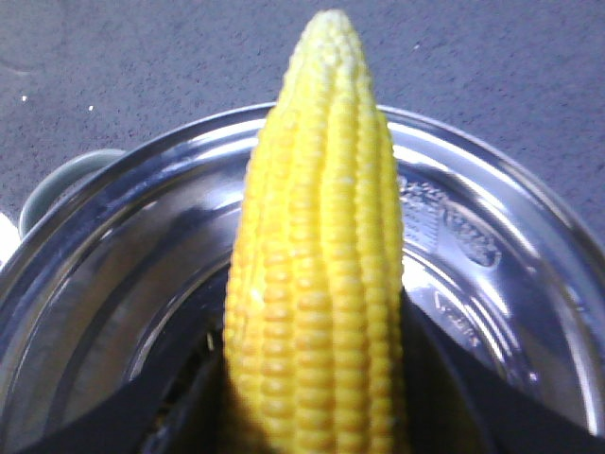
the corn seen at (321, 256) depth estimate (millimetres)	99
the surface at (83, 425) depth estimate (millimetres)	70
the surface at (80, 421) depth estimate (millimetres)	71
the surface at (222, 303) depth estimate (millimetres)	242
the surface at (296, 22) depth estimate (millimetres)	481
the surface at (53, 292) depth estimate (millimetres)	199
